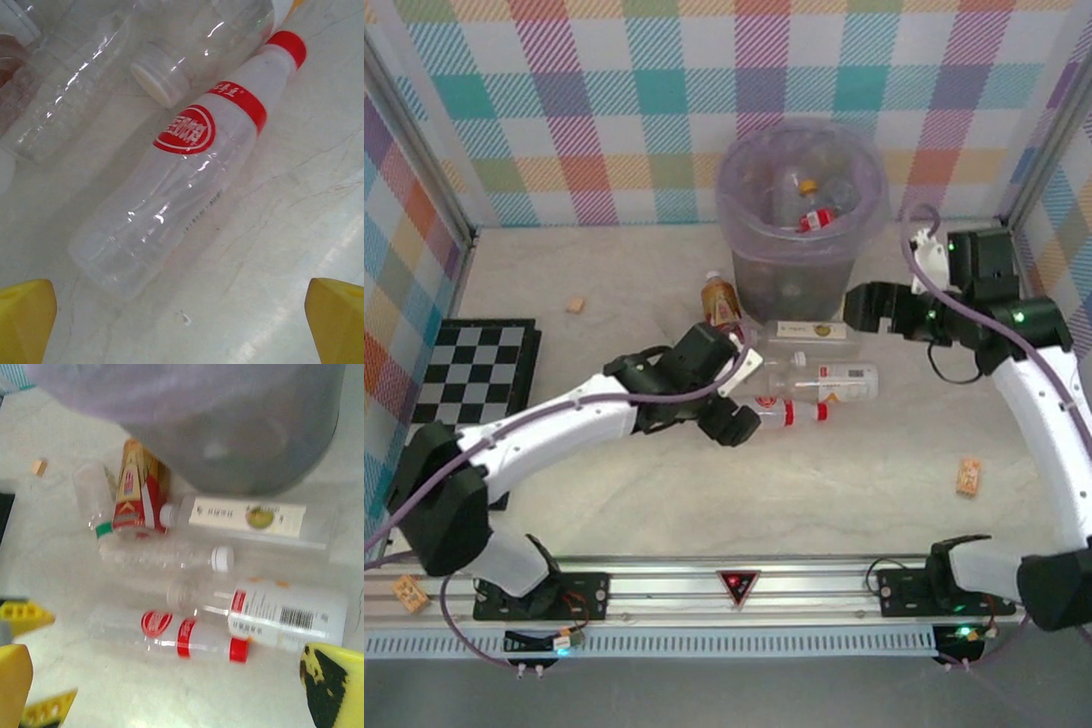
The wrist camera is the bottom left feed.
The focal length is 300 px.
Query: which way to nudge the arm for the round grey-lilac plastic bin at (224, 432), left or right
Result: right
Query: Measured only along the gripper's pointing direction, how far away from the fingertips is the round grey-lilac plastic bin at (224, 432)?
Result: about 186 millimeters
